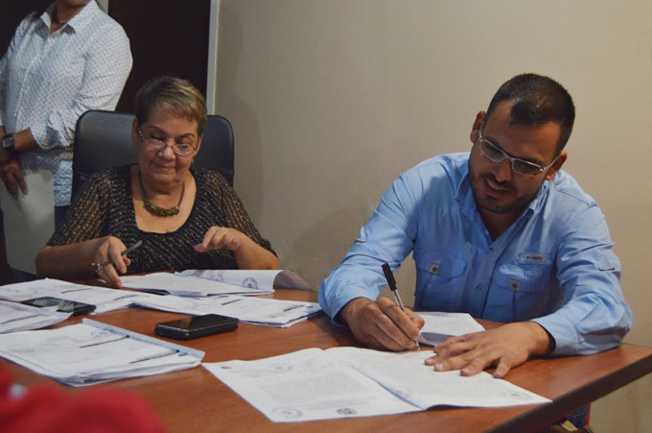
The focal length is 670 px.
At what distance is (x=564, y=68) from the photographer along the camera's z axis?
2346 millimetres

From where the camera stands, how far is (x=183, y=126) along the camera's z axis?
6.82 feet

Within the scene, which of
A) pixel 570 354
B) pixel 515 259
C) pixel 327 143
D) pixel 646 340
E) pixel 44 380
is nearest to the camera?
pixel 44 380

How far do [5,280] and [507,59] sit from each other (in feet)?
9.17

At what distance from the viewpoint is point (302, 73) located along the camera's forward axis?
3221 mm

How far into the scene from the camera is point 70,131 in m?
2.50

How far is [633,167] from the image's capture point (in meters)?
2.22

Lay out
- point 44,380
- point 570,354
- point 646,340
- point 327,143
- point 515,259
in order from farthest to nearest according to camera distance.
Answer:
point 327,143, point 646,340, point 515,259, point 570,354, point 44,380

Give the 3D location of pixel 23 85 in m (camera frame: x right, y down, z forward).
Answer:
(-1.20, -0.52, 2.64)

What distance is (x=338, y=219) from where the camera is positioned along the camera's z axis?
3068mm

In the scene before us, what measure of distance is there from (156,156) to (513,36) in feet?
4.49

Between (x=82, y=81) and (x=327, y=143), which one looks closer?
(x=82, y=81)

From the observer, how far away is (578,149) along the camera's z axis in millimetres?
2328

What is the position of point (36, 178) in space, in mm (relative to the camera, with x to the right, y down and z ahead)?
(-1122, -149, 2592)

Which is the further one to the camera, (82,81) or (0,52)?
(0,52)

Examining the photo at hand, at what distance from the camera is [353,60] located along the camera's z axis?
9.84 ft

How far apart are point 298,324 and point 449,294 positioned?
20.0 inches

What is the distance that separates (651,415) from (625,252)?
0.56 m

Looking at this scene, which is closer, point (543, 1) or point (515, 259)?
point (515, 259)

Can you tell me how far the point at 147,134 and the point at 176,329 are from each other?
101 centimetres

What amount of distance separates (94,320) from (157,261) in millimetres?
727

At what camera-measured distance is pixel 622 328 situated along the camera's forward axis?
144 centimetres

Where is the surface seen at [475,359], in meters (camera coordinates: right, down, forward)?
(0.26, 0.24, 1.14)
